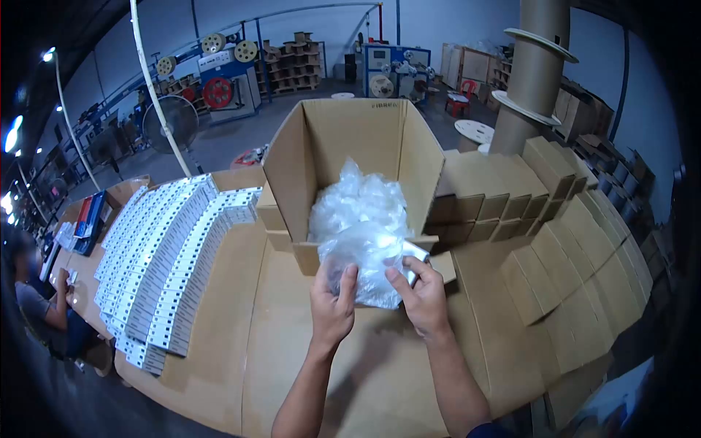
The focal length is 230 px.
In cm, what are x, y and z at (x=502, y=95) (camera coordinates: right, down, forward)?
(72.4, -57.2, 72.5)

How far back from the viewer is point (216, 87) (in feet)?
11.79

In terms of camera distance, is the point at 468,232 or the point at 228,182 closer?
the point at 468,232

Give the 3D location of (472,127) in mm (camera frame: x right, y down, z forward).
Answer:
(839, -609, 1223)

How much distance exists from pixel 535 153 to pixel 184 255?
122.0 centimetres

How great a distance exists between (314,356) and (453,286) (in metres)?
0.46

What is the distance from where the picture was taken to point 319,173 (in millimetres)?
721

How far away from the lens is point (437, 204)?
21.24 inches

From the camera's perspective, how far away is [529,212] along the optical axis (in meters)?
0.56

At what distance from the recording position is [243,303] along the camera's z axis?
1.848ft

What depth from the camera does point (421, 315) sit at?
26.7cm

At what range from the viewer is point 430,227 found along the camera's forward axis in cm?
60.5

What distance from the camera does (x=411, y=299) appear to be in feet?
0.91

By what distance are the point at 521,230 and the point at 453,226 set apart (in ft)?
1.01

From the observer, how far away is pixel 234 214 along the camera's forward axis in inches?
29.18

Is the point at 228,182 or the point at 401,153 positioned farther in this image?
the point at 228,182

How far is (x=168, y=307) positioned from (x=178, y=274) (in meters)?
0.11

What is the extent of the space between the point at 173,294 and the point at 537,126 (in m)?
1.46

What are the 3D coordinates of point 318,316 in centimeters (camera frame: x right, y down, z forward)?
(-3.5, 12.9, 27.8)

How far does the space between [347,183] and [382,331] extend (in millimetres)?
401
